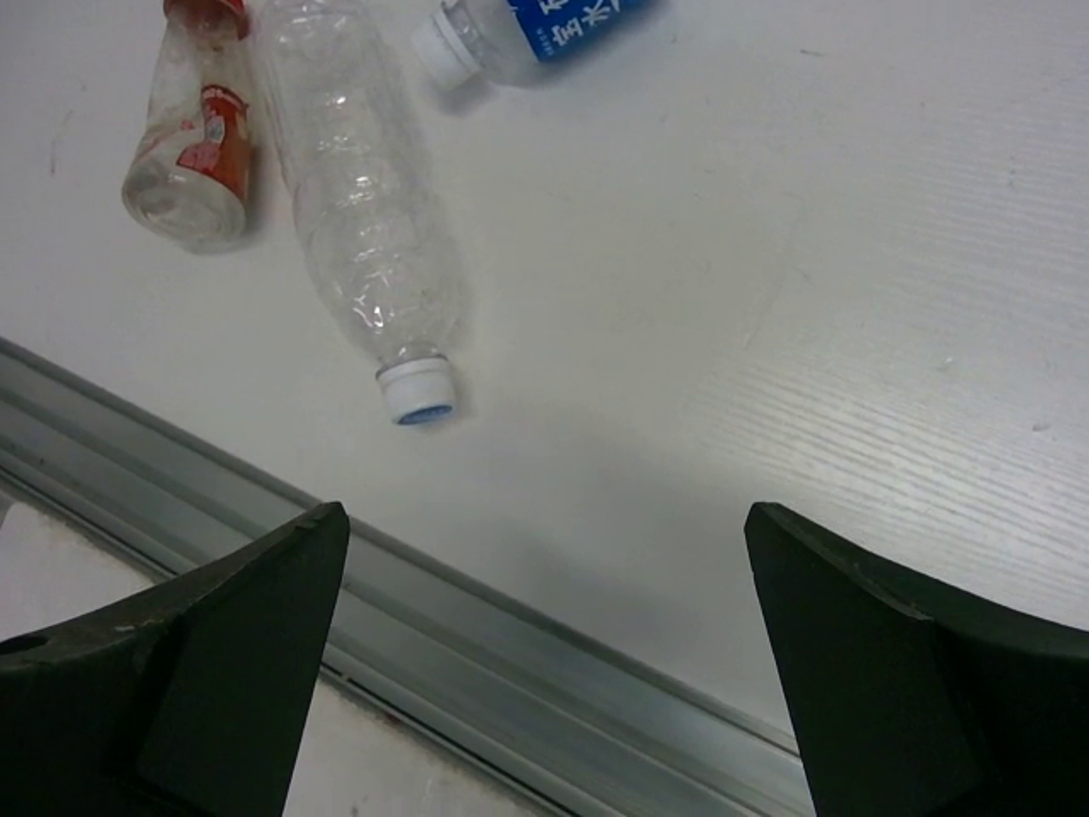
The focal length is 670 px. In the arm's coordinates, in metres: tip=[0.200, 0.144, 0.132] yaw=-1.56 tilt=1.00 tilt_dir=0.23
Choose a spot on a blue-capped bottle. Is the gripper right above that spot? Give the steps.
Blue-capped bottle: at (494, 38)
Spot straight below the gripper: (661, 506)
Error right in the image ≈ -0.066 m
Error up in the image ≈ 0.215 m
Image right, in the arm's axes = (cos(yaw), sin(yaw)) = (cos(-1.56), sin(-1.56)) = (0.011, -1.000)
Image up, in the arm's axes = (-sin(yaw), cos(yaw)) = (1.000, 0.011)
Move = error right × image right + error up × image up = -0.066 × (0.011, -1.000) + 0.215 × (1.000, 0.011) = (0.214, 0.068) m
Goal = tip + move = (0.200, 0.144) + (0.214, 0.068) = (0.414, 0.212) m
Length of the move = √(0.214² + 0.068²) = 0.225 m
Lined up (within 0.02 m)? 0.225 ≥ 0.02, so no
